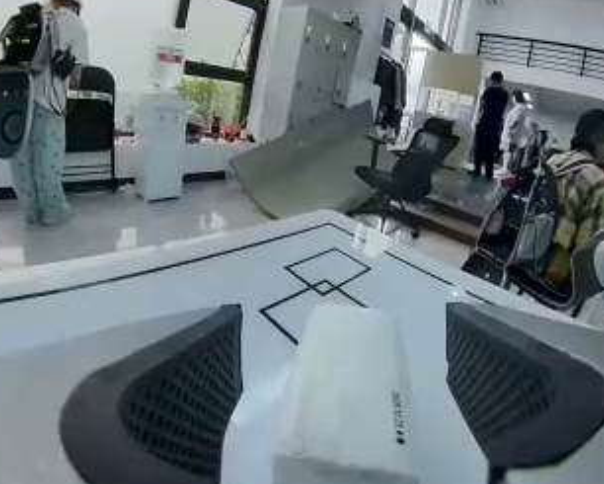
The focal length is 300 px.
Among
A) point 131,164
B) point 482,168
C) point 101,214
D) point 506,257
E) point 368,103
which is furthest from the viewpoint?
point 482,168

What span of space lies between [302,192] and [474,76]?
3.398 metres

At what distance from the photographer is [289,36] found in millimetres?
2410

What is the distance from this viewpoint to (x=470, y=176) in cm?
413.8

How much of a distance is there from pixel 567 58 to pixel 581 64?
37.5 cm

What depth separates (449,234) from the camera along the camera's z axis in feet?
8.199

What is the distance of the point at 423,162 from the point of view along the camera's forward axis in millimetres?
2256

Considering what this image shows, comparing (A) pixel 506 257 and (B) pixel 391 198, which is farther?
(B) pixel 391 198

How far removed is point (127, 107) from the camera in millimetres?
2347

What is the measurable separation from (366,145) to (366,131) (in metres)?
0.241

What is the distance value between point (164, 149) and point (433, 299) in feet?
7.435

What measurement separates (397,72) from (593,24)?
586.9 centimetres

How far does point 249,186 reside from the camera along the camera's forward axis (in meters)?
2.389

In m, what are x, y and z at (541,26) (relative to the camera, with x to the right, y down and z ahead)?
(5.832, -4.950, 4.518)

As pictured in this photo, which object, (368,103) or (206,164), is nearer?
(206,164)

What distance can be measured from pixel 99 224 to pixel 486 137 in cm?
501.7

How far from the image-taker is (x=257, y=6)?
2.521 meters

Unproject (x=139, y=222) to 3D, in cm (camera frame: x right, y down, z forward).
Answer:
(-111.6, -9.3, 198.2)

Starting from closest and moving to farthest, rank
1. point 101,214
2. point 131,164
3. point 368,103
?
point 101,214, point 131,164, point 368,103

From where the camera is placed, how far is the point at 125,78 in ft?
7.169

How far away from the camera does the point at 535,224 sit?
0.940 meters

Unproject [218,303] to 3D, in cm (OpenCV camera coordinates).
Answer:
(-8.4, 6.3, 30.9)

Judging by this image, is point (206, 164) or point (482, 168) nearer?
point (206, 164)
